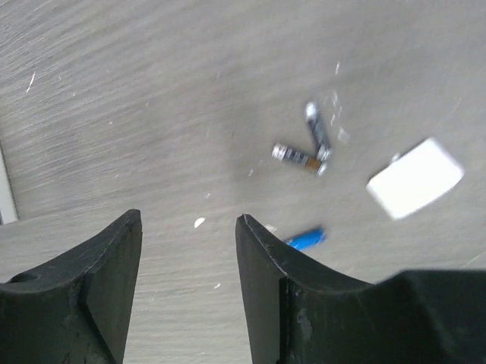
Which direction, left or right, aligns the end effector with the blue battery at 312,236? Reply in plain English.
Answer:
right
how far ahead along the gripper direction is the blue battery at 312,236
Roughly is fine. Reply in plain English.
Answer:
Approx. 0.05 m.
